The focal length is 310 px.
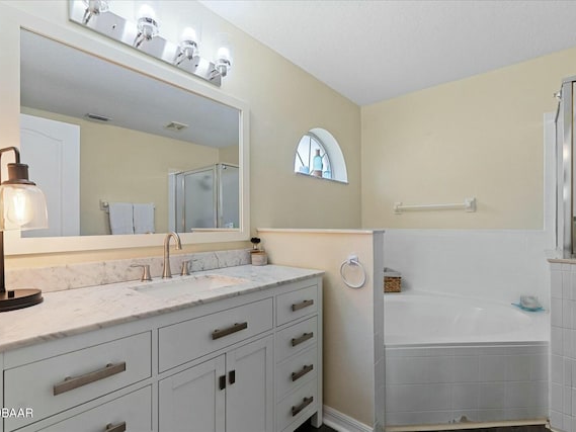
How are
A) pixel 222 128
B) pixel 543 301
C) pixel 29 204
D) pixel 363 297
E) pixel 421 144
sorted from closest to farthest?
pixel 29 204, pixel 363 297, pixel 222 128, pixel 543 301, pixel 421 144

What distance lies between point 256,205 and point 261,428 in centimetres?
129

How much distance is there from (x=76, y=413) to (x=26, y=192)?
2.34 feet

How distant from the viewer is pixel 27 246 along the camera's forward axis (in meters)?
1.14

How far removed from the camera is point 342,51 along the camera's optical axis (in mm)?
2322

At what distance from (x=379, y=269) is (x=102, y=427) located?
1.30 metres

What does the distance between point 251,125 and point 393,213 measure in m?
1.78

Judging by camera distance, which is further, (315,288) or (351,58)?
(351,58)

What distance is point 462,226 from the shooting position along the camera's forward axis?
274 cm

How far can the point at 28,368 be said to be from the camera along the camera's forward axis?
0.72 meters

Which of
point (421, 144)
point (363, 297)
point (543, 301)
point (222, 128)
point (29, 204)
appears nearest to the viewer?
point (29, 204)

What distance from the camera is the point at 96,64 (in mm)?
1373

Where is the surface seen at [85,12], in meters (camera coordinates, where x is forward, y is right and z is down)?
(1.31, -0.89, -0.90)

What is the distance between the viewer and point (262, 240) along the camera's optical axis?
2079 mm

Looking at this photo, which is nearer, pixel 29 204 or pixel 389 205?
pixel 29 204

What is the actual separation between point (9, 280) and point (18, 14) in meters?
1.01

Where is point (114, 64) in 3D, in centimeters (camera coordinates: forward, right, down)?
(143, -83, -73)

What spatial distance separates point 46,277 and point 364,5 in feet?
7.11

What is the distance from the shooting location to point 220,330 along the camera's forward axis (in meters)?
1.17

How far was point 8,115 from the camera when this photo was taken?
3.64 feet

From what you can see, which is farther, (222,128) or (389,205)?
(389,205)

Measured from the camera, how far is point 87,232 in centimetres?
133

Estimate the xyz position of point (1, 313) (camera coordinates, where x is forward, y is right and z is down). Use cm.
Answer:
(90, -87, 30)
